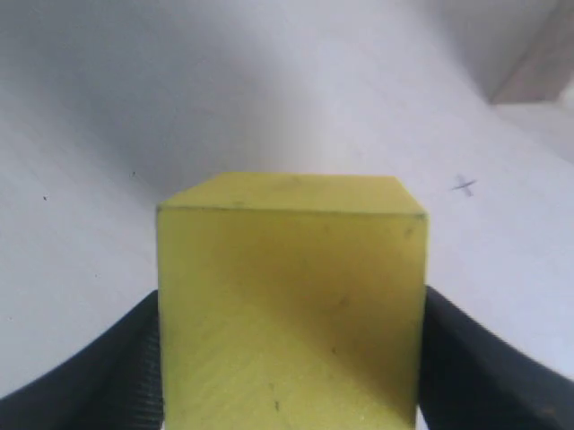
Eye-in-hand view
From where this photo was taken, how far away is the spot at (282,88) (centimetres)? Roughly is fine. 18 cm
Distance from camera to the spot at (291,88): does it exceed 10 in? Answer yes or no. No
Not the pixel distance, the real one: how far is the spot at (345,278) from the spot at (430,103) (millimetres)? 110 mm
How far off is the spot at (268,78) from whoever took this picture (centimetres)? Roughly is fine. 18 cm
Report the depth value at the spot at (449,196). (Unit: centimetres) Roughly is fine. 18 cm
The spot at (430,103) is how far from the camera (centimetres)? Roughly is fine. 17 cm
